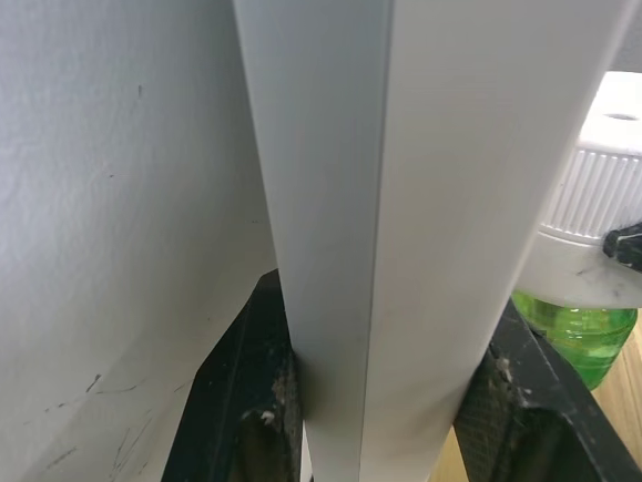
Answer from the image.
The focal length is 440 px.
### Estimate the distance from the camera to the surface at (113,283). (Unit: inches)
3.0 inches

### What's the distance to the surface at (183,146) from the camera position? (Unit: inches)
3.1 inches

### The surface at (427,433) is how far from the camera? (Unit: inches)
2.9 inches

